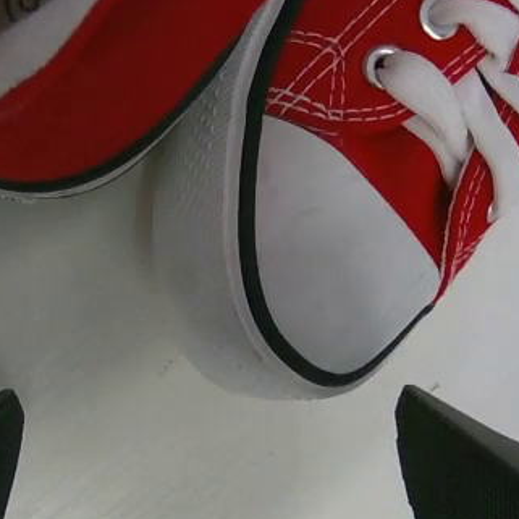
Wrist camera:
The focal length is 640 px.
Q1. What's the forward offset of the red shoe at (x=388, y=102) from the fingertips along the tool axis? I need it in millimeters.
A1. Around 36 millimeters to go.

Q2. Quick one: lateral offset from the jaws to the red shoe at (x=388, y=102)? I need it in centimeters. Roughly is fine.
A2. Roughly 4 centimeters to the right.

